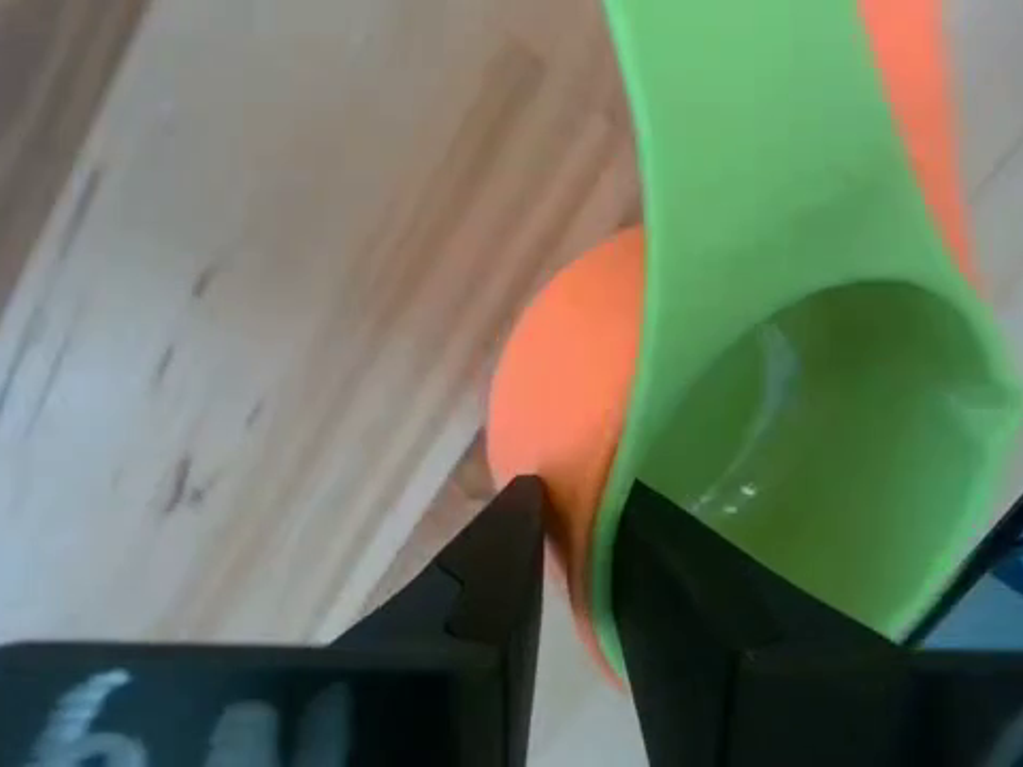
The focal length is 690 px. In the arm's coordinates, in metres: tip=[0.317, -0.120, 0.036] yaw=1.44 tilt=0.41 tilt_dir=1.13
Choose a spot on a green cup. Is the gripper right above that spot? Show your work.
Green cup: pixel (804, 457)
Spot straight below the gripper: (492, 397)
Error right in the image ≈ 0.056 m
Error up in the image ≈ -0.010 m
Image right, in the arm's axes = (cos(yaw), sin(yaw)) = (cos(1.44), sin(1.44)) = (0.130, 0.991)
Image up, in the arm's axes = (-sin(yaw), cos(yaw)) = (-0.991, 0.130)
Move = error right × image right + error up × image up = 0.056 × (0.130, 0.991) + (-0.010) × (-0.991, 0.130) = (0.017, 0.054) m
Target = tip + move = (0.317, -0.120) + (0.017, 0.054) = (0.334, -0.066) m
Length of the move = √(0.017² + 0.054²) = 0.057 m
Lined up (within 0.02 m)? 0.057 ≥ 0.02, so no
